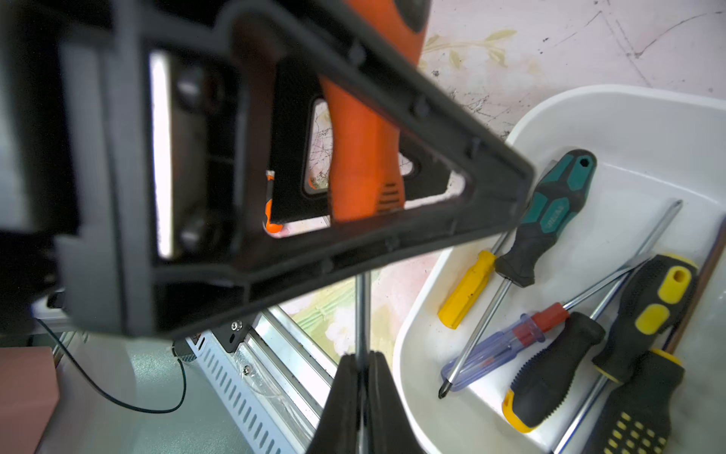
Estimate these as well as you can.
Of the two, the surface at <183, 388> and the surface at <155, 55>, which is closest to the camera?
surface at <155, 55>

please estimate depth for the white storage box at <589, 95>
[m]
0.168

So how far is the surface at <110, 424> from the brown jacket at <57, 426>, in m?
Not visible.

